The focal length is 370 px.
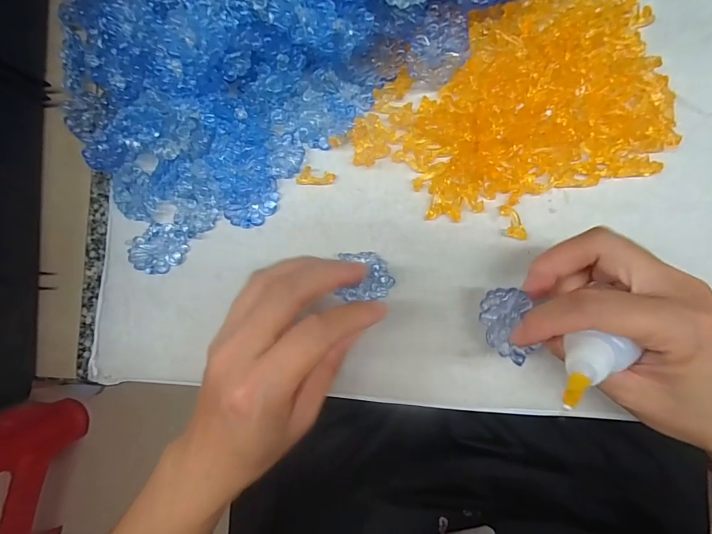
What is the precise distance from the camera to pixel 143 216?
238 mm

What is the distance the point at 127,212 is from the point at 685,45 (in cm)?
35.5

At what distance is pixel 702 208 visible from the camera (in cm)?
20.6

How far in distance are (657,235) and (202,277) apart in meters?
0.276

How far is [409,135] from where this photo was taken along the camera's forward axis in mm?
225

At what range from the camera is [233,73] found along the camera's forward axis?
0.214 m

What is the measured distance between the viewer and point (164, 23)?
0.219 metres

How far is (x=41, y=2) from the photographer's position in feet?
0.828

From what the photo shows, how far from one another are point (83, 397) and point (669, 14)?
4.354 feet

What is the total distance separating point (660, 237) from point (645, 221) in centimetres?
1.2

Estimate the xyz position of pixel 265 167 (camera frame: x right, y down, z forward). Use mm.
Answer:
(-57, -62, 231)

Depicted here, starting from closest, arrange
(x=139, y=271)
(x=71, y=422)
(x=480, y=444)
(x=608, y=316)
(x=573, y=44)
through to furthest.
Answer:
(x=608, y=316)
(x=573, y=44)
(x=139, y=271)
(x=480, y=444)
(x=71, y=422)

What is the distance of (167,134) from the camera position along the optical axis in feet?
0.742

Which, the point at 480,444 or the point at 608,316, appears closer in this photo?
the point at 608,316

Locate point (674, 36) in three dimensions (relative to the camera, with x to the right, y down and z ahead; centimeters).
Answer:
(18.7, -13.5, 21.6)

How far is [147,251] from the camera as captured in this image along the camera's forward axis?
0.237m

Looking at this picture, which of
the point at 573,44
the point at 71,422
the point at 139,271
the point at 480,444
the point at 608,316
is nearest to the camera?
the point at 608,316

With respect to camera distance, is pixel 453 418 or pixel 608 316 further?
pixel 453 418

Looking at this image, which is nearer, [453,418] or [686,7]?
[686,7]

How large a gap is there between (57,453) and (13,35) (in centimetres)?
112.2

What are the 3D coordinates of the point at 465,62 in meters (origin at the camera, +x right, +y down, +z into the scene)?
(0.065, -0.120, 0.216)

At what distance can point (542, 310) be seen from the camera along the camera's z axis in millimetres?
164

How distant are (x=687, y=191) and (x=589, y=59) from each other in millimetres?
93
